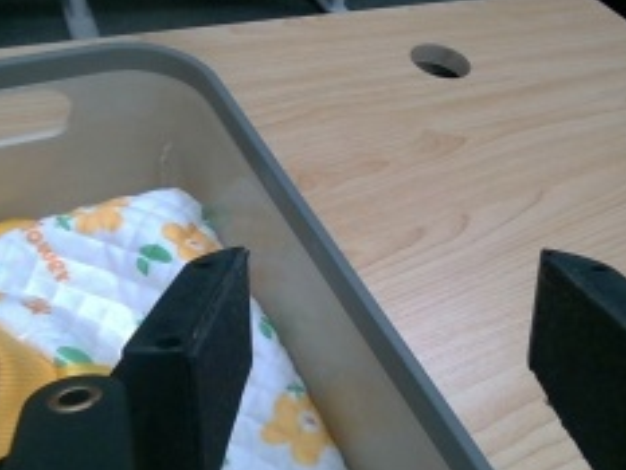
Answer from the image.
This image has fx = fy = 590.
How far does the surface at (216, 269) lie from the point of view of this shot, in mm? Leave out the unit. 94
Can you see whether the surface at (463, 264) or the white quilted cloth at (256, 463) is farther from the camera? surface at (463, 264)
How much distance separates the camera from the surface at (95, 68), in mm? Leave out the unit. 253
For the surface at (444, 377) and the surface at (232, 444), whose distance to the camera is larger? surface at (444, 377)
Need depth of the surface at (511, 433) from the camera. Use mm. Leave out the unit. 254
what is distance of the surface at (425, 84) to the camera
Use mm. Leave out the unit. 436
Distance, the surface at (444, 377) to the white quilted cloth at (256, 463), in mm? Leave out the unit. 109
